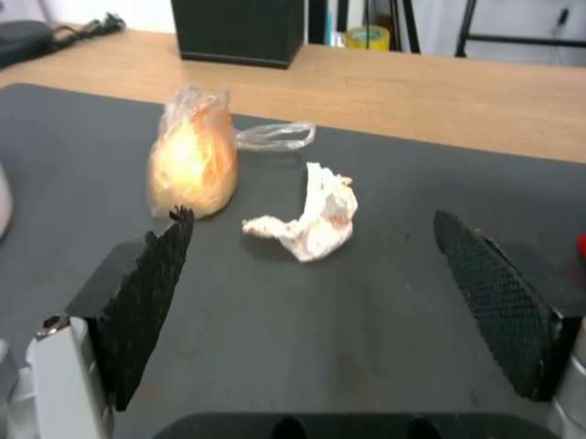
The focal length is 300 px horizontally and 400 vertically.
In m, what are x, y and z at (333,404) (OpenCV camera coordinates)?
(0.022, 0.074, 0.159)

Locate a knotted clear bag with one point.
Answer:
(191, 161)

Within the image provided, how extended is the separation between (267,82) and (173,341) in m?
0.33

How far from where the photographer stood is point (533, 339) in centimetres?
7.3

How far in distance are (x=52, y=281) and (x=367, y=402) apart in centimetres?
21.5

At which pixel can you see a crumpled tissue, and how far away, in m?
[309, 220], 0.208 m

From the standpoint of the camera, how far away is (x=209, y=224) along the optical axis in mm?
235

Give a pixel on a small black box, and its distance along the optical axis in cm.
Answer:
(238,30), 46.4 cm

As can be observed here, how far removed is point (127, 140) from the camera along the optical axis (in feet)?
1.03

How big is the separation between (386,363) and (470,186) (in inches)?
6.62

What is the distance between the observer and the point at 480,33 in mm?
2346

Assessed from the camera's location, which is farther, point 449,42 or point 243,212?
point 449,42

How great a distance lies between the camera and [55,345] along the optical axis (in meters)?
0.06

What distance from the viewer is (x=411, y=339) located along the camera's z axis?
0.597 ft

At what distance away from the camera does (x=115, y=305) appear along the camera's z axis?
2.86 inches

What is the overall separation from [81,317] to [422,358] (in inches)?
6.72

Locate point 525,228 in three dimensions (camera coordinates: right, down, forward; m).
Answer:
(0.189, 0.005, 0.239)

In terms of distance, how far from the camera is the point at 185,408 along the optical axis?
0.513ft

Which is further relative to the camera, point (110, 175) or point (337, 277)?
point (110, 175)

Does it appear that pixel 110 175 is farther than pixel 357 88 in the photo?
No
